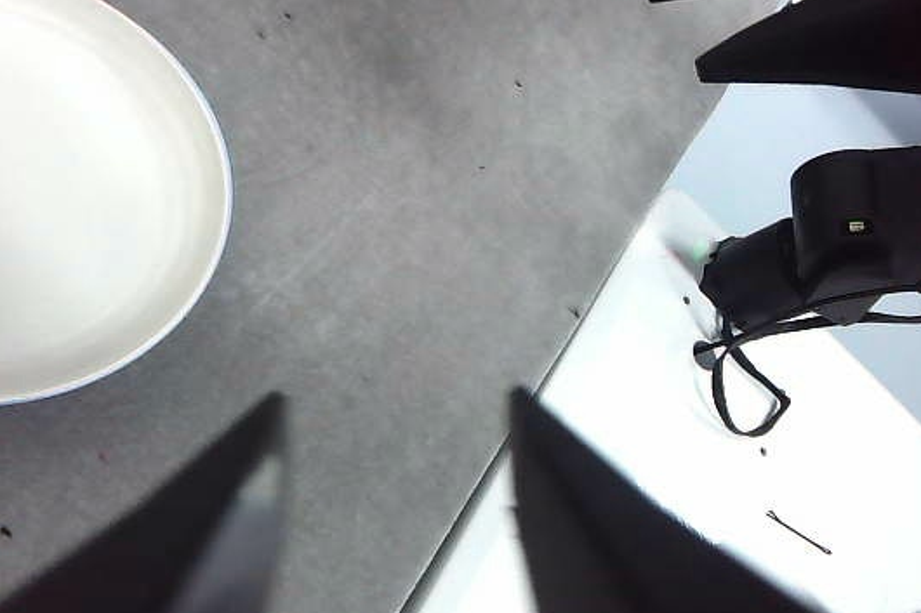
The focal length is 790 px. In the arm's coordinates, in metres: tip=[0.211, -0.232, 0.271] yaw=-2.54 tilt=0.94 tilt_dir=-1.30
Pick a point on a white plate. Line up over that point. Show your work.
White plate: at (33, 188)
Going straight down, the gripper lands at: (152, 571)
Offset right in the picture ≈ -0.077 m
Offset up in the picture ≈ 0.146 m
Picture right, in the arm's axes = (cos(yaw), sin(yaw)) = (cos(-2.54), sin(-2.54)) = (-0.824, -0.566)
Picture up, in the arm's axes = (-sin(yaw), cos(yaw)) = (0.566, -0.824)
Move = offset right · picture right + offset up · picture up = -0.077 · (-0.824, -0.566) + 0.146 · (0.566, -0.824) = (0.146, -0.077) m
New position = tip + move = (0.211, -0.232) + (0.146, -0.077) = (0.357, -0.309) m
Length of the move = √(0.146² + (-0.077)²) = 0.165 m
Lined up before moving (within 0.02 m)? 0.165 ≥ 0.02, so no
